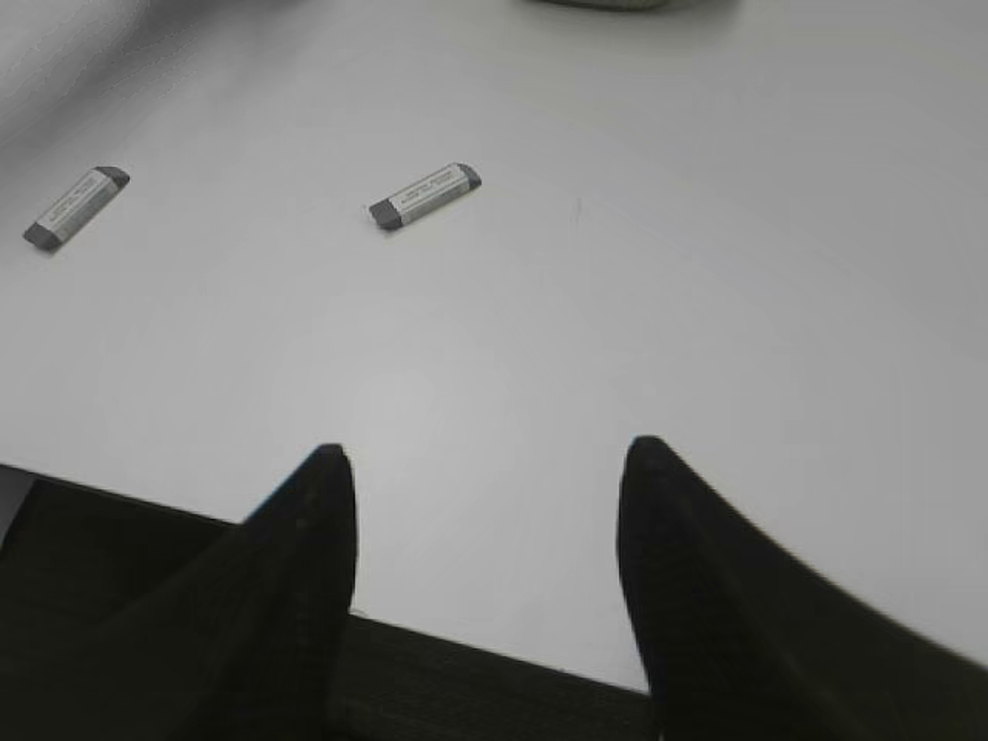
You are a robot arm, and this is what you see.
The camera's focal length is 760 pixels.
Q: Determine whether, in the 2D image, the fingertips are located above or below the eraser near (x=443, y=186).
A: below
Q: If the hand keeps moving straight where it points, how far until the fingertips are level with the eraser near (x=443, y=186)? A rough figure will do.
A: 31 cm
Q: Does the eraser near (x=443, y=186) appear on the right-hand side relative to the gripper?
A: no
